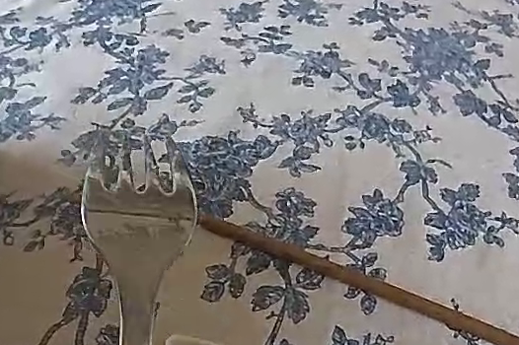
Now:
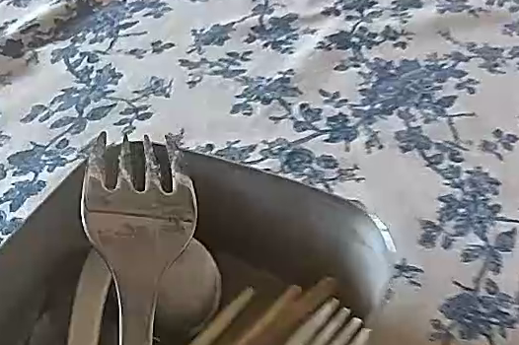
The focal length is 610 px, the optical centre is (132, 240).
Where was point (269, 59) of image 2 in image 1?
[8, 3]
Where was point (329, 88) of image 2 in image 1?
[45, 15]
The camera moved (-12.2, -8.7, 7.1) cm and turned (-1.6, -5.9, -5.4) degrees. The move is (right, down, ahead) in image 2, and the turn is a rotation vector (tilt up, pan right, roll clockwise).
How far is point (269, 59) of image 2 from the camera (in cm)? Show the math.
Same point in image 1: (8, 3)
Lens distortion: too large to triangulate
Depth: about 37.6 cm
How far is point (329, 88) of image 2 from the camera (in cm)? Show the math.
Same point in image 1: (45, 15)
Lens distortion: too large to triangulate
Depth: about 34.8 cm
